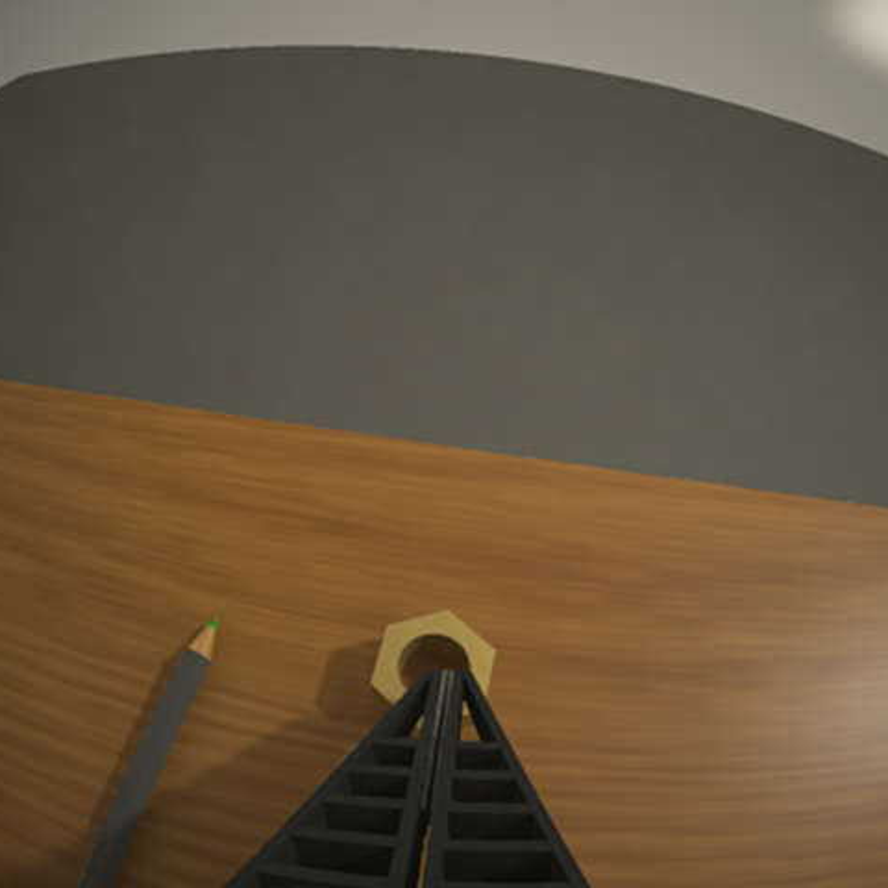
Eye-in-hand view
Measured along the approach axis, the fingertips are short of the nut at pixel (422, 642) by 2.2 cm.
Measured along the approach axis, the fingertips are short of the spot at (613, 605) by 4.3 cm.
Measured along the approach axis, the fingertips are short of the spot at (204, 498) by 5.4 cm.
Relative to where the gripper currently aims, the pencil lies 7.0 cm left and 2.3 cm down.
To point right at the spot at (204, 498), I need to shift 7.7 cm left and 2.2 cm up.
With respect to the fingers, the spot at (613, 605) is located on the right.
